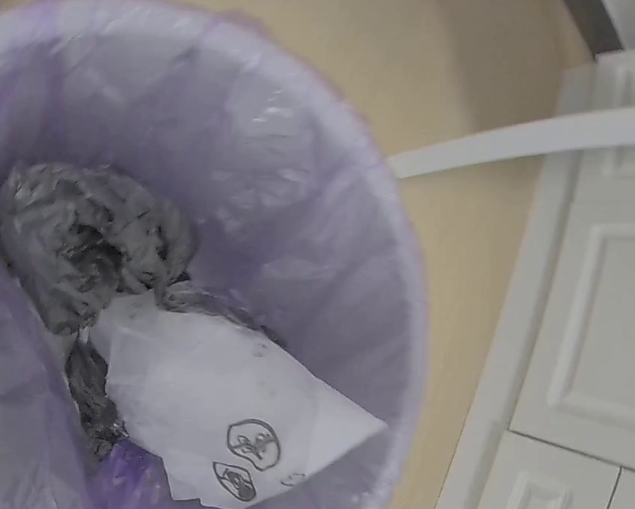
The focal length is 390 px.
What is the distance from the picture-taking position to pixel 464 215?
0.565m

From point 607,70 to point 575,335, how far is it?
57.1 cm

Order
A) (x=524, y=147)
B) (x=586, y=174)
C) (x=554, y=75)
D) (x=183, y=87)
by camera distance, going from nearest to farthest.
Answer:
(x=183, y=87) < (x=524, y=147) < (x=586, y=174) < (x=554, y=75)

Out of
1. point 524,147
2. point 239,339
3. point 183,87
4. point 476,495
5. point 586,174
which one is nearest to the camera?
point 183,87

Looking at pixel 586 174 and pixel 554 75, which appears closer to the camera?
pixel 586 174

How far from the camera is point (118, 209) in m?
0.137

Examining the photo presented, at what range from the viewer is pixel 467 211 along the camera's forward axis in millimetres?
569

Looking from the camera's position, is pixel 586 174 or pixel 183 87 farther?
pixel 586 174

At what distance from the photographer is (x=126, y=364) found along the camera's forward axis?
152 millimetres

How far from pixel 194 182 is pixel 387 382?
4.85 inches

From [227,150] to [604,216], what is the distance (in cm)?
61.1

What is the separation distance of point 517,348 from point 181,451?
0.562m

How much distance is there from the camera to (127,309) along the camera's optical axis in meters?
0.158

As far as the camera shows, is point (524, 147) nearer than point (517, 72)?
Yes

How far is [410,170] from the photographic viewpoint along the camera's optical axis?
0.407m

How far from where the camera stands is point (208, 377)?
14.8 cm

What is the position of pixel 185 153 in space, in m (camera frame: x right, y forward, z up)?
(-0.053, 0.162, 0.042)

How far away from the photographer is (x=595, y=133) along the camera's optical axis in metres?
0.248

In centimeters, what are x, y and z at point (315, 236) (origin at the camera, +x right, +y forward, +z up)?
(-0.1, 17.2, 0.8)

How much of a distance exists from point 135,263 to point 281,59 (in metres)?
0.087

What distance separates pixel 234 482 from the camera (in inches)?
5.83

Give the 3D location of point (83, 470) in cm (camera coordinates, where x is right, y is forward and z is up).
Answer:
(-10.5, 13.8, -8.4)
